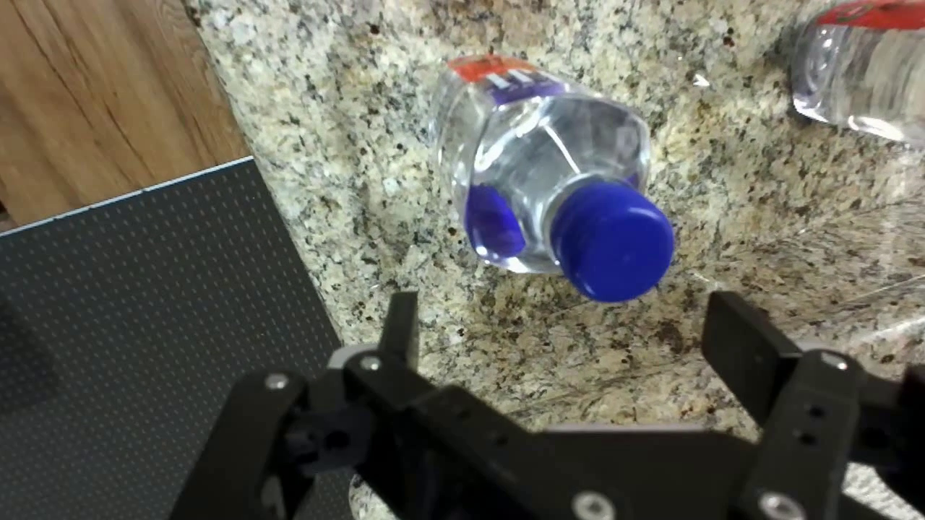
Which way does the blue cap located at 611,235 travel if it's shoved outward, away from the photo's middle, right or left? right
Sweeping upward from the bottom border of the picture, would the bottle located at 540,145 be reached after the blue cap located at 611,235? yes
